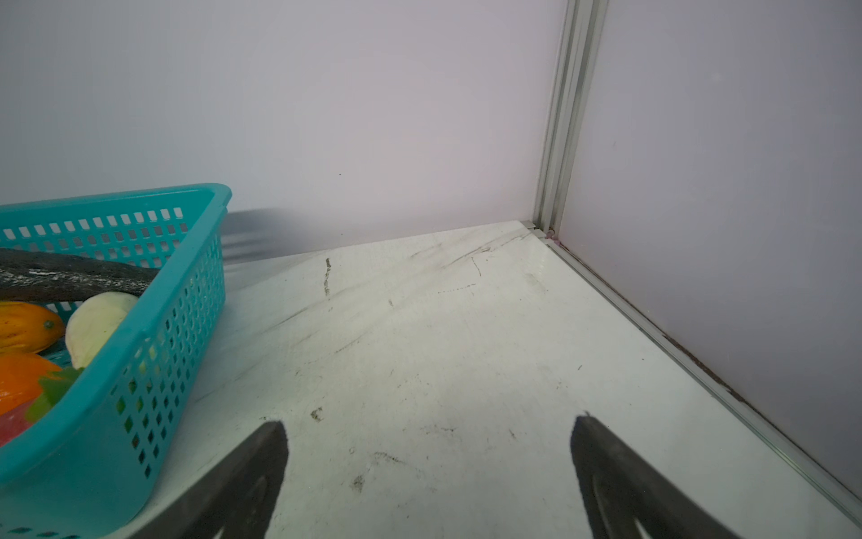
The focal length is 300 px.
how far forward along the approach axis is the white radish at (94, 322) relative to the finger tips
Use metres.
Roughly 0.122 m.
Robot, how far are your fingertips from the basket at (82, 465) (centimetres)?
Roughly 15.5 cm.
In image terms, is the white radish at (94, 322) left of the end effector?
Yes.
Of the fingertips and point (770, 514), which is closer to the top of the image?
The fingertips.
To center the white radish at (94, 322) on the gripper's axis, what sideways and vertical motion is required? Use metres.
Left 0.244 m, down 0.052 m.
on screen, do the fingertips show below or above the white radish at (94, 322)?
Below.
